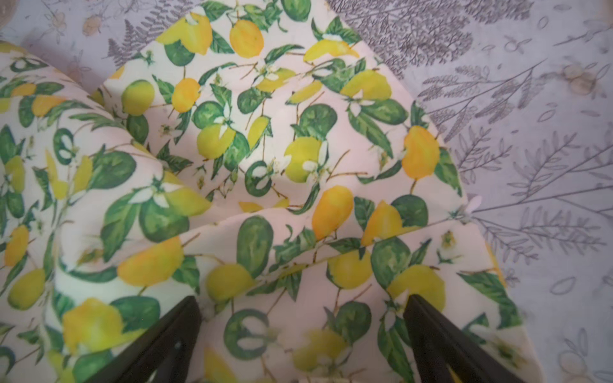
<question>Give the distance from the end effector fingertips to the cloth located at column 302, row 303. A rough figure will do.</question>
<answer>I estimate 1 cm.</answer>
